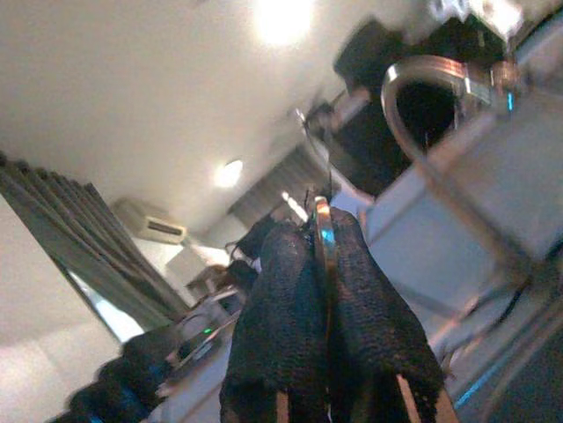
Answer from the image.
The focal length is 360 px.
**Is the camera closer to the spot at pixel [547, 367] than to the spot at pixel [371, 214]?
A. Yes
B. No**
A.

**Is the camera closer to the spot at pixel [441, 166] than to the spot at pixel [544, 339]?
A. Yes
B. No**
B.

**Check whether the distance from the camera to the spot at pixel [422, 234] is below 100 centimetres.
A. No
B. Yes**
B.

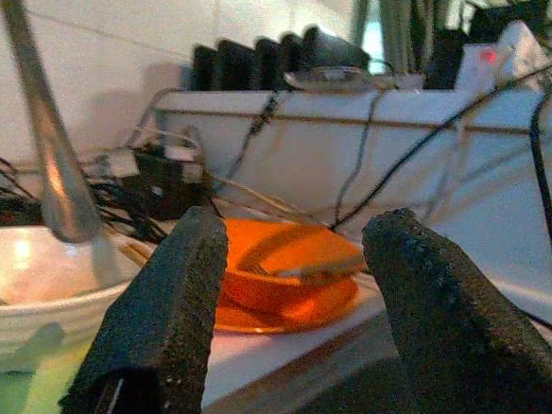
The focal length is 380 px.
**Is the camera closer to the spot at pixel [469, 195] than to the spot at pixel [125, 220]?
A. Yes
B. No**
A.

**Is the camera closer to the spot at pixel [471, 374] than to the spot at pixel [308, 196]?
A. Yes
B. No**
A.

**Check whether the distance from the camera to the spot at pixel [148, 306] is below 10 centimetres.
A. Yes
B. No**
A.

